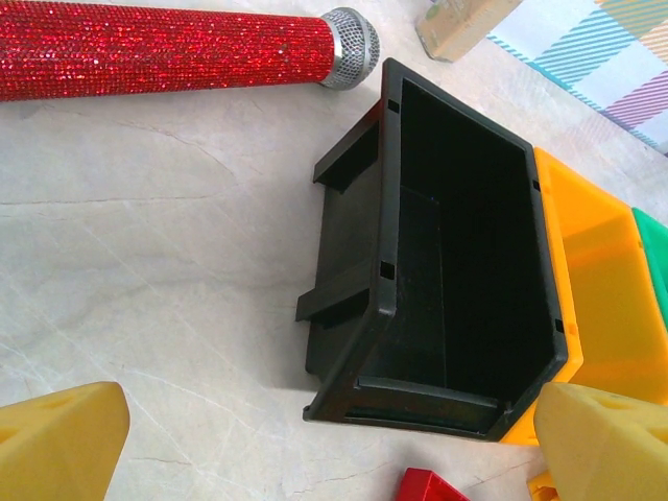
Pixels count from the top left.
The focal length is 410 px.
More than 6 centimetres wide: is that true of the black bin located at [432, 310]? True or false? True.
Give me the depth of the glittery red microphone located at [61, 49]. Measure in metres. 0.171 metres.
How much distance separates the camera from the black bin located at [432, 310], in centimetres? 27.5 centimetres.
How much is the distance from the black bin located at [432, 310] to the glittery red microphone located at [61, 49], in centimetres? 24.5 centimetres.
